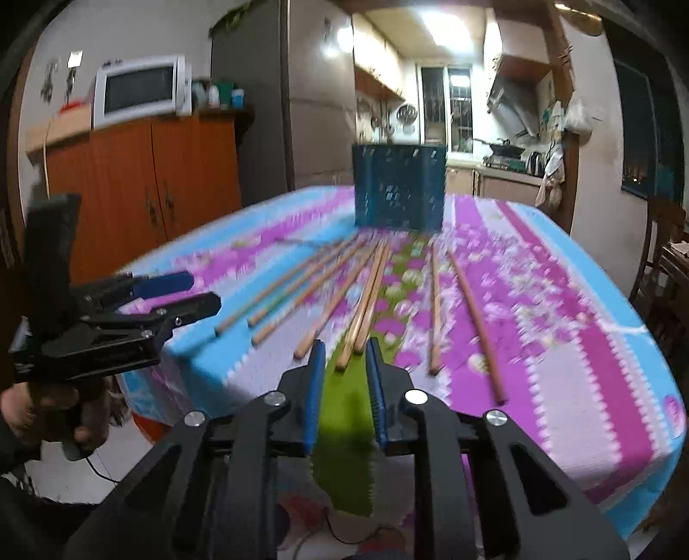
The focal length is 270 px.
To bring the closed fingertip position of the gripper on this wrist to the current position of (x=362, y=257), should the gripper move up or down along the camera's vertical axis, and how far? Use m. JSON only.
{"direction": "up", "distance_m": 0.069}

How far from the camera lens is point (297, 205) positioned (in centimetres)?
62.4

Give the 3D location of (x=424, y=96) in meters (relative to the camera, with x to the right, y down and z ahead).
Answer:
(1.088, -2.618, 2.860)

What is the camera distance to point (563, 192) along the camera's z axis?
1.074 m

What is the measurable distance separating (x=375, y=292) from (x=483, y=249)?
0.652 feet

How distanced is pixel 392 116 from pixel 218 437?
3.903 metres

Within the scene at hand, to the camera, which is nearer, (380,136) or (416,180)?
(416,180)

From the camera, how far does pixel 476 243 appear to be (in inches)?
13.80

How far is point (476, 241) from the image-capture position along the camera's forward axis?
14.09 inches

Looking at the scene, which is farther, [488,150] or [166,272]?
[488,150]

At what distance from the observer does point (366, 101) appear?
8.661 feet

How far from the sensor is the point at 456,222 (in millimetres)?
449

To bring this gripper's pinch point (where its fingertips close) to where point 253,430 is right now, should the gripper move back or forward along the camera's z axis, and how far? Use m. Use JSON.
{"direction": "back", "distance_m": 0.067}

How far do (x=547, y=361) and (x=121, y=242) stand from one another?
102.9 cm

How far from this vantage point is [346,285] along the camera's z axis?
255mm

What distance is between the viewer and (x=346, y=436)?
12.0 cm

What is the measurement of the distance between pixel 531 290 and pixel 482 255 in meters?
0.096

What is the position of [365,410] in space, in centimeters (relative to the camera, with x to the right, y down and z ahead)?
(1.1, 6.9, 13.4)

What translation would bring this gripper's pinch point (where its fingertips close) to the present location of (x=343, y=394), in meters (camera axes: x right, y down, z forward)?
(-0.003, 0.027, 0.016)

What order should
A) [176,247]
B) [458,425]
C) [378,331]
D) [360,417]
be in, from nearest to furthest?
[458,425]
[360,417]
[378,331]
[176,247]

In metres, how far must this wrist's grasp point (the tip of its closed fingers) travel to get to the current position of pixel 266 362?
0.071

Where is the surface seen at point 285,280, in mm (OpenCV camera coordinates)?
(-64, -5, 274)

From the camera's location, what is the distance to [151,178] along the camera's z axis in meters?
0.678

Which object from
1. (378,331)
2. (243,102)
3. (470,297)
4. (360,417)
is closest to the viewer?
(360,417)

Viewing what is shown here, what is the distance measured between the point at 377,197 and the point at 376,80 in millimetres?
2500

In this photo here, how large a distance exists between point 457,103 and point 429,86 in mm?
452
